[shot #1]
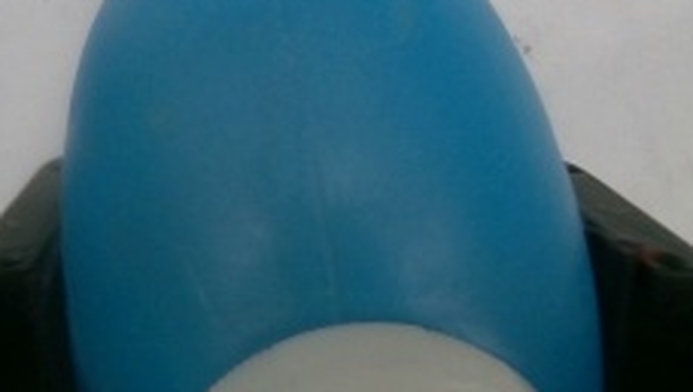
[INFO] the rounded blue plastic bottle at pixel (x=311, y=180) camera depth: 7.3 cm
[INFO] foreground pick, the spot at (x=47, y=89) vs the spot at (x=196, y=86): the spot at (x=196, y=86)
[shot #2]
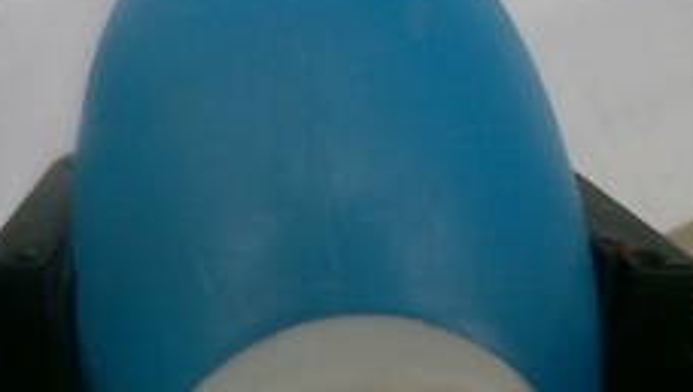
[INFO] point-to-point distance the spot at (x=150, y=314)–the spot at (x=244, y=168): 1.9 cm
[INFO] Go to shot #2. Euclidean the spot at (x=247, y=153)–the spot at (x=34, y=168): 22.1 cm
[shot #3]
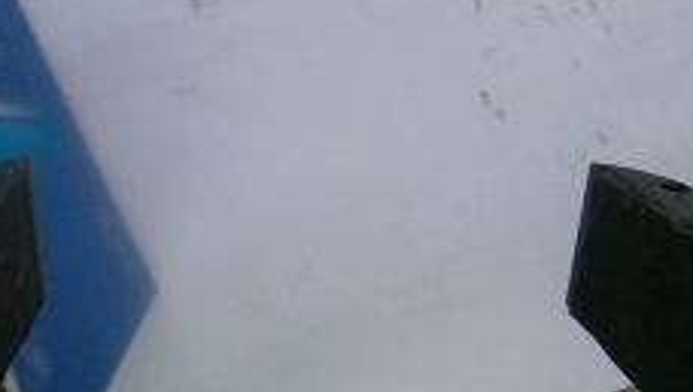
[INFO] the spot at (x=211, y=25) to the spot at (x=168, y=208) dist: 8.5 cm
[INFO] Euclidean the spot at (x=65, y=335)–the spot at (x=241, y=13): 16.6 cm
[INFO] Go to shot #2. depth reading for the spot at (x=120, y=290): 7.1 cm
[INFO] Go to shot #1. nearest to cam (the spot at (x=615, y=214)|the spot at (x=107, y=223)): the spot at (x=107, y=223)
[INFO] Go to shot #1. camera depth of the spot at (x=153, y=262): 7.1 cm
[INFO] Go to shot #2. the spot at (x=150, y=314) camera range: 6.9 cm
